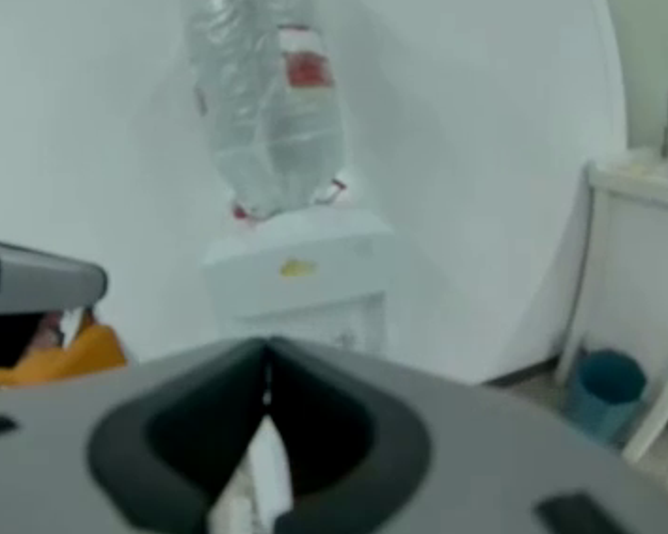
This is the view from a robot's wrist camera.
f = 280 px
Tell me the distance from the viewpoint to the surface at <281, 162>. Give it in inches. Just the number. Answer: 15.8
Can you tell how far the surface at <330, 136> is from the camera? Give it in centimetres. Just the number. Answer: 41.8
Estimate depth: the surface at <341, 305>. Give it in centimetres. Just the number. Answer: 50.5
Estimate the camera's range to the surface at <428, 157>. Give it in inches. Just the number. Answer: 25.9
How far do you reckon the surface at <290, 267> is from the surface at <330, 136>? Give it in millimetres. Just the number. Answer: 216
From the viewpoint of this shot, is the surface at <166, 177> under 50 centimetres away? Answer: no
